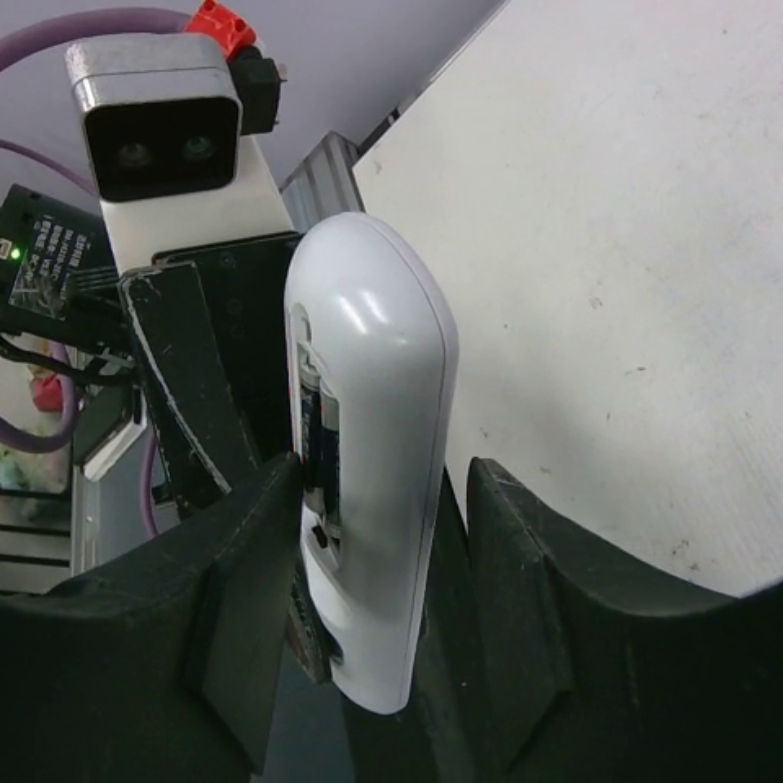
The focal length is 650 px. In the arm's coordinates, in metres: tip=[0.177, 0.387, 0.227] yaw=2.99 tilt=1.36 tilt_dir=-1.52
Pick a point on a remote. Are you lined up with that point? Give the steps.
Remote: pixel (376, 426)
Where the gripper would land if it went straight down: (383, 470)
Error right in the picture ≈ 0.025 m
Error up in the picture ≈ -0.002 m
Picture right, in the arm's axes = (cos(yaw), sin(yaw)) = (cos(2.99), sin(2.99)) = (-0.989, 0.151)
Picture up, in the arm's axes = (-sin(yaw), cos(yaw)) = (-0.151, -0.989)
Move = error right * picture right + error up * picture up = 0.025 * (-0.989, 0.151) + (-0.002) * (-0.151, -0.989) = (-0.024, 0.006) m
New position = tip + move = (0.177, 0.387) + (-0.024, 0.006) = (0.153, 0.393) m
Length of the move = sqrt((-0.024)^2 + 0.006^2) = 0.025 m
Lined up (within 0.02 m)? 0.025 >= 0.02, so no
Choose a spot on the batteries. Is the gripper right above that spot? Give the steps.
Batteries: pixel (312, 416)
Where the gripper would land if it went straight down: (383, 470)
Error right in the picture ≈ 0.003 m
Error up in the picture ≈ 0.006 m
Picture right, in the arm's axes = (cos(yaw), sin(yaw)) = (cos(2.99), sin(2.99)) = (-0.989, 0.151)
Picture up, in the arm's axes = (-sin(yaw), cos(yaw)) = (-0.151, -0.989)
Move = error right * picture right + error up * picture up = 0.003 * (-0.989, 0.151) + 0.006 * (-0.151, -0.989) = (-0.004, -0.005) m
New position = tip + move = (0.177, 0.387) + (-0.004, -0.005) = (0.173, 0.382) m
Length of the move = sqrt((-0.004)^2 + (-0.005)^2) = 0.006 m
Lined up (within 0.02 m)? 0.006 < 0.02, so yes
